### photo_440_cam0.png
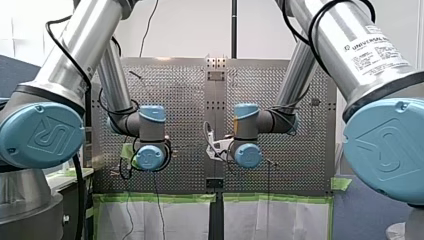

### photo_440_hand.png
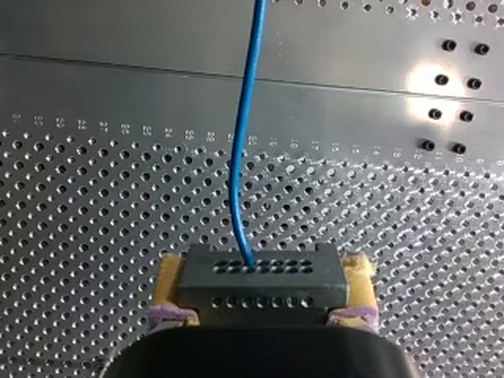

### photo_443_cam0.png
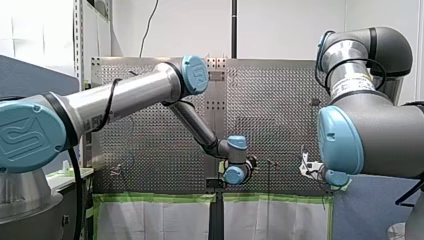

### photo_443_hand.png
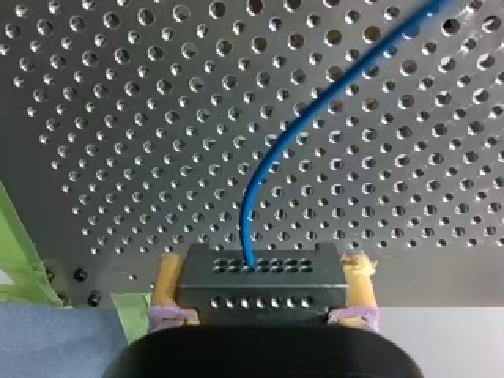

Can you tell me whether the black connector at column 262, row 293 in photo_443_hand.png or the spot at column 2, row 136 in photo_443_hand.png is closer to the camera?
I'd say the black connector at column 262, row 293 in photo_443_hand.png.
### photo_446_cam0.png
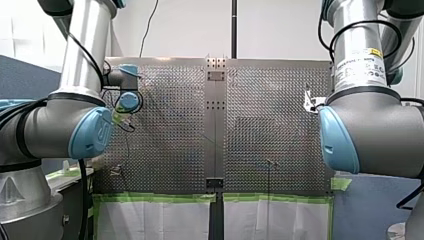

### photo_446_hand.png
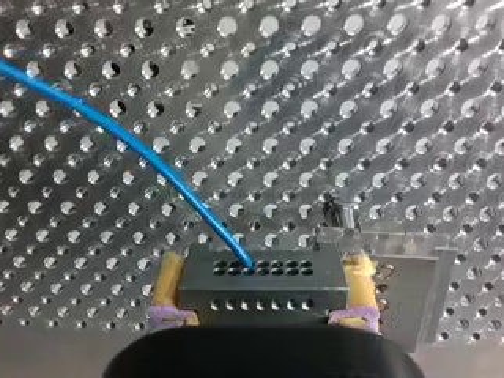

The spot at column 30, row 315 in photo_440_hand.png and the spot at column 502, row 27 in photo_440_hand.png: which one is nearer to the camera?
I'd say the spot at column 502, row 27 in photo_440_hand.png.
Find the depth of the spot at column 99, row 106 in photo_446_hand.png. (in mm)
It's about 253 mm away.
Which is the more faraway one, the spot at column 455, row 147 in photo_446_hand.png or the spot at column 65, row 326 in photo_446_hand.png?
That's the spot at column 65, row 326 in photo_446_hand.png.
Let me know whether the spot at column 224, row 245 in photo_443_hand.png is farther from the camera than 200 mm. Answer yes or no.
yes
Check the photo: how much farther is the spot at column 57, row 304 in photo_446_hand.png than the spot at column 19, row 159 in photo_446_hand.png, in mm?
Just about 47 mm.
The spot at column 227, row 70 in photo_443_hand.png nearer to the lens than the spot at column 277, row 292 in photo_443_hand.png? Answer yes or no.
no
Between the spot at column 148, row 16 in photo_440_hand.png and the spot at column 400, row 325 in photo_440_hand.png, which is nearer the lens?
The spot at column 148, row 16 in photo_440_hand.png is closer to the camera.
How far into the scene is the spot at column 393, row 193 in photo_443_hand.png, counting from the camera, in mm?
The spot at column 393, row 193 in photo_443_hand.png sits about 311 mm away.
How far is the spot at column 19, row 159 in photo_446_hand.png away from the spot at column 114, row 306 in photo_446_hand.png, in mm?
My estimate is 111 mm.
